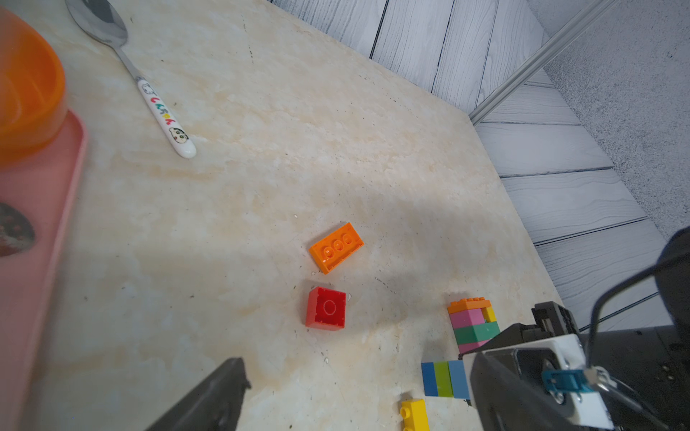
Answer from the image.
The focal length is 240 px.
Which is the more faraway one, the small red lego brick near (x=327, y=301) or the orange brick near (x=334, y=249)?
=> orange brick
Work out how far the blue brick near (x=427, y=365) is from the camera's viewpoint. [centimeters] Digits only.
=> 27.2
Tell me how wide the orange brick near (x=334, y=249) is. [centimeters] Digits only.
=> 3.1
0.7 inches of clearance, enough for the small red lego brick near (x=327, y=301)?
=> Nope
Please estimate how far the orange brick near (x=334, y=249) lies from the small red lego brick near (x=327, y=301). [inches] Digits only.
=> 2.3
